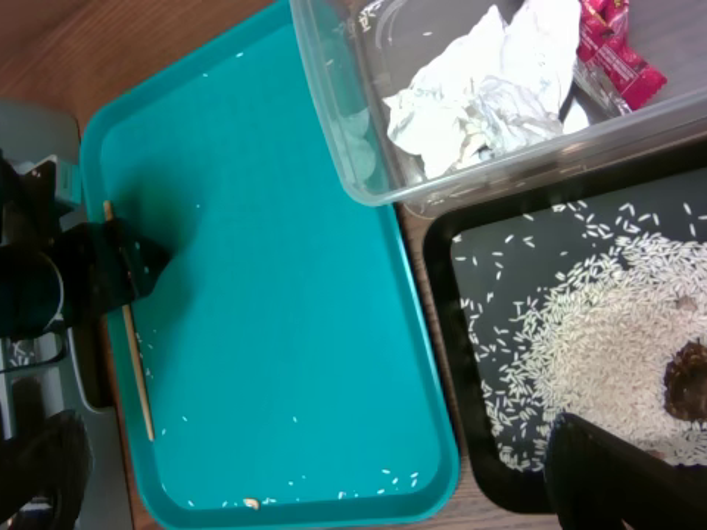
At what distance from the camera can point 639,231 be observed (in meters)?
0.295

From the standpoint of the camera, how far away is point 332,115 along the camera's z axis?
267mm

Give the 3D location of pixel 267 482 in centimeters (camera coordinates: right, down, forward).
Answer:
(-7.2, 18.0, 39.1)

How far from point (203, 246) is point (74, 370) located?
0.175 meters

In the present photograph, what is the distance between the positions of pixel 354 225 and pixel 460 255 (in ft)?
0.268

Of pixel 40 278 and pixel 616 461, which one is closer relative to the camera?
pixel 616 461

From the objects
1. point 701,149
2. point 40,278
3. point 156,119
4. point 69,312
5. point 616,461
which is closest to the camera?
point 616,461

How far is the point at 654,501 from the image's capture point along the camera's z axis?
7.0 centimetres

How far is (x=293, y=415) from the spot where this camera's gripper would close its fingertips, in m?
0.303

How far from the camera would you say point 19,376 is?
392 millimetres

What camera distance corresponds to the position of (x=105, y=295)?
13.39 inches

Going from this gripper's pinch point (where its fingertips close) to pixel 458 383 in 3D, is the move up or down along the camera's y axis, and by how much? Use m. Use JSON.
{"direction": "down", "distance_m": 0.045}

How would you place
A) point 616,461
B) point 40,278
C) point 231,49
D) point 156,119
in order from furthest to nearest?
point 156,119, point 231,49, point 40,278, point 616,461

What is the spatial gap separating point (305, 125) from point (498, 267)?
185 millimetres

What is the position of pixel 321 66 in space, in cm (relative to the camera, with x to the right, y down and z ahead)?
(-1.8, -11.3, 27.1)

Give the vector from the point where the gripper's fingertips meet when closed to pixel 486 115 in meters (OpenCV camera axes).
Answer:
(0.085, -0.122, 0.191)

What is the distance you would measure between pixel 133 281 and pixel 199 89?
18.9 centimetres

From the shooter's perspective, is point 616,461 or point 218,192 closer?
point 616,461

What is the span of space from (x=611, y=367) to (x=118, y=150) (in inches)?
18.11

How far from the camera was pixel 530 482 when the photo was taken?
314mm

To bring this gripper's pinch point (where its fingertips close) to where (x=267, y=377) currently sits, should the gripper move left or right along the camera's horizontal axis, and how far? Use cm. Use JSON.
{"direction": "left", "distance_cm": 6.4}

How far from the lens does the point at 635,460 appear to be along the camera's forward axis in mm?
76

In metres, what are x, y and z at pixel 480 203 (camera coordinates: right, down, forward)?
(0.084, -0.041, 0.326)

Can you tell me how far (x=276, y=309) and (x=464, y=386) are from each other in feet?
0.516

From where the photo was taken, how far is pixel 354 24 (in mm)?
361

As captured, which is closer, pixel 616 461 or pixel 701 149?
pixel 616 461

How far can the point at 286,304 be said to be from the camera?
15.19 inches
